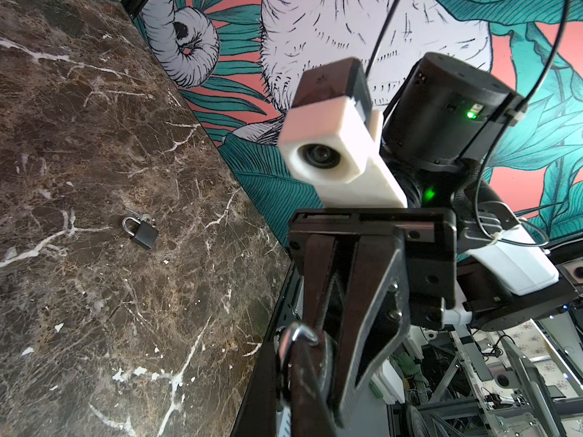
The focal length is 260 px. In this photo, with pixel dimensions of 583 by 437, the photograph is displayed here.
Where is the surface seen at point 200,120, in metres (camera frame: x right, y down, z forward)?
(-0.252, -0.254, 0.712)

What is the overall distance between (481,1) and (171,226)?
689mm

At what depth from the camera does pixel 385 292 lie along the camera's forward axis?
0.446 ft

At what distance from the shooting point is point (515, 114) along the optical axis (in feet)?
0.586

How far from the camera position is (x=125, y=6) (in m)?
0.601

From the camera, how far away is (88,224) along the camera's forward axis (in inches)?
12.94

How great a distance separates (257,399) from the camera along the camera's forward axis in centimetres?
7.0

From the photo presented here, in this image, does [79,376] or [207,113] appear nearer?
[79,376]

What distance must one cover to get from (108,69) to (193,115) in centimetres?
19.3

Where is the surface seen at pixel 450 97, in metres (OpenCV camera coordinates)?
(0.101, -0.073, 0.170)

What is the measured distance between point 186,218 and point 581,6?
31.08 inches

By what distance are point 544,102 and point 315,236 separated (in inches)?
26.23

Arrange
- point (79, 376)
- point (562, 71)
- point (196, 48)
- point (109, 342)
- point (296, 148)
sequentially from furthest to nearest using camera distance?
point (196, 48) > point (562, 71) > point (109, 342) > point (79, 376) > point (296, 148)

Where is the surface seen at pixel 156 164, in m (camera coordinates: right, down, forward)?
(-0.244, -0.092, 0.465)

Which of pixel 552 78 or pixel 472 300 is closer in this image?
pixel 472 300

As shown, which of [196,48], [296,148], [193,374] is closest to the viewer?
[296,148]

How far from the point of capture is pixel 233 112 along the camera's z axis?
2.248ft

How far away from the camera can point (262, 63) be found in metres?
0.623

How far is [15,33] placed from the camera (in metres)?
0.340

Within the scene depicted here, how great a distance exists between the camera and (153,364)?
331 mm

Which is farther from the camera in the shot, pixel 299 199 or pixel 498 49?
pixel 299 199

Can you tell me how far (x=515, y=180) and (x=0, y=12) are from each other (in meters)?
0.969

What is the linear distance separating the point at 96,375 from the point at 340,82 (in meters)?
0.350
